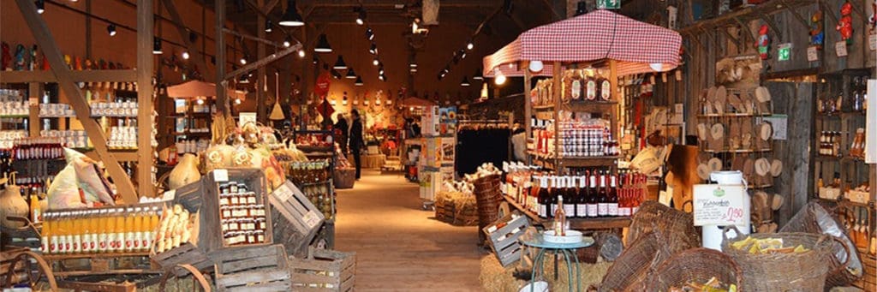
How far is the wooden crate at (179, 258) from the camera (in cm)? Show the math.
Opposite edges: (152, 261), (217, 250)
Real size ≈ 39.4 cm
Size in the image = √((217 − 152)² + (261 − 250)²) = 66 px
Focal length ≈ 870 px
Distance = focal length × real size / size in the image = 870 × 39.4 / 66 = 519.4 cm
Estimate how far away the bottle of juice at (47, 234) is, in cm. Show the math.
Opposite edges: (48, 219), (48, 253)
Real size ≈ 21.2 cm
Size in the image = 253 − 219 = 34 px
Distance = focal length × real size / size in the image = 870 × 21.2 / 34 = 542.5 cm
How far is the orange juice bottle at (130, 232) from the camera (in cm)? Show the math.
Opposite edges: (130, 213), (129, 250)
Real size ≈ 23.1 cm
Size in the image = √((130 − 129)² + (250 − 213)²) = 37 px
Distance = focal length × real size / size in the image = 870 × 23.1 / 37 = 543.2 cm
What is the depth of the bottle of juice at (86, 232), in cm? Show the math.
Opposite edges: (89, 217), (87, 251)
Real size ≈ 20.9 cm
Size in the image = √((89 − 87)² + (251 − 217)²) = 34 px
Distance = focal length × real size / size in the image = 870 × 20.9 / 34 = 534.8 cm
